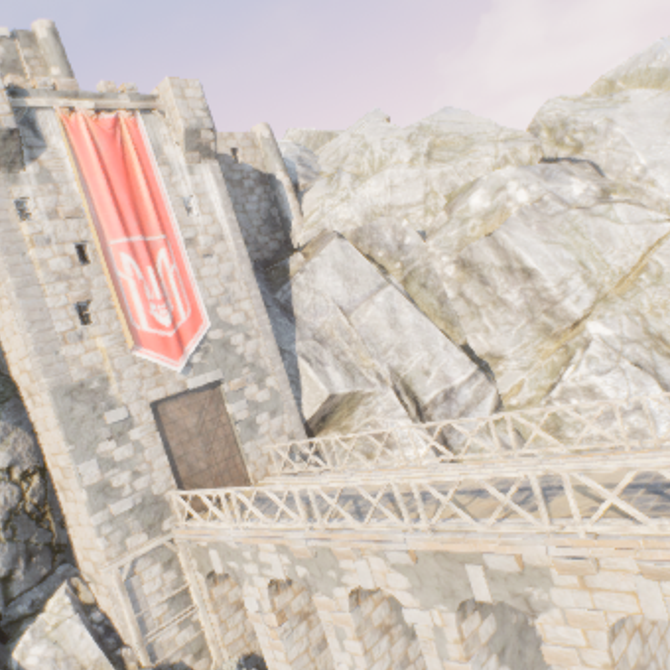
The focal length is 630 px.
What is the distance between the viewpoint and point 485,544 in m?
11.8

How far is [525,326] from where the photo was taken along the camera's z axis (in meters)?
27.7

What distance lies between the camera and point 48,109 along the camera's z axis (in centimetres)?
1926

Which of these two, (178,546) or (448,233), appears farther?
(448,233)

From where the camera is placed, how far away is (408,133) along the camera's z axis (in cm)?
3376

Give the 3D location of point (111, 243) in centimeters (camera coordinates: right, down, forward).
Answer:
(-717, -290, 1965)

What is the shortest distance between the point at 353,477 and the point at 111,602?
26.5 ft

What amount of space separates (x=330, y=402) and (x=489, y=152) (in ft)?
51.0

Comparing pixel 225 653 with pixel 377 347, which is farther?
pixel 377 347

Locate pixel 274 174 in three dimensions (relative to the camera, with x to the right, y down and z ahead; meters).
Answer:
(-2.96, -7.53, 29.99)

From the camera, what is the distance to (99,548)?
17497 millimetres

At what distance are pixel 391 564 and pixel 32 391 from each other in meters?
11.6

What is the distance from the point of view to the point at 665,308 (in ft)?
85.7

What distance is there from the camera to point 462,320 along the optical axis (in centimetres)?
2891

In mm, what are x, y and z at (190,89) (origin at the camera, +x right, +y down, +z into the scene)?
(-5367, -8911, 23046)

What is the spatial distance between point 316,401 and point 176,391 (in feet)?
21.2

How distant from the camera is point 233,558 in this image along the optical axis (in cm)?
1764

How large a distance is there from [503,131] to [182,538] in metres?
26.2

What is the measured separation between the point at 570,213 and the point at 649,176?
336 cm

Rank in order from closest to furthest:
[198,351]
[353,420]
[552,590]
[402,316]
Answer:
[552,590]
[198,351]
[353,420]
[402,316]

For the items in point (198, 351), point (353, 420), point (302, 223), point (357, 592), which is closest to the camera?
point (357, 592)

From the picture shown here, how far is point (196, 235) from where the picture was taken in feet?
73.5

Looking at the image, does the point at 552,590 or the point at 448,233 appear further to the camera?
the point at 448,233
